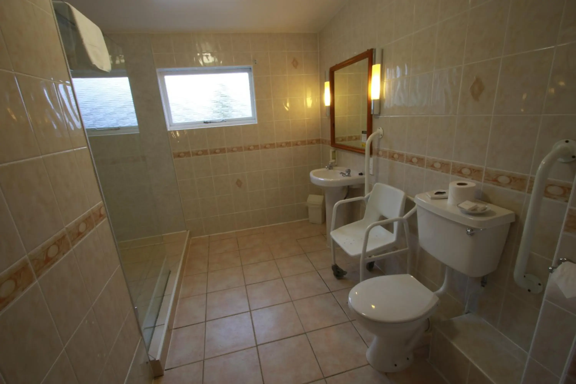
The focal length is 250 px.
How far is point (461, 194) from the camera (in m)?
1.19
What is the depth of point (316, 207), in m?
3.19
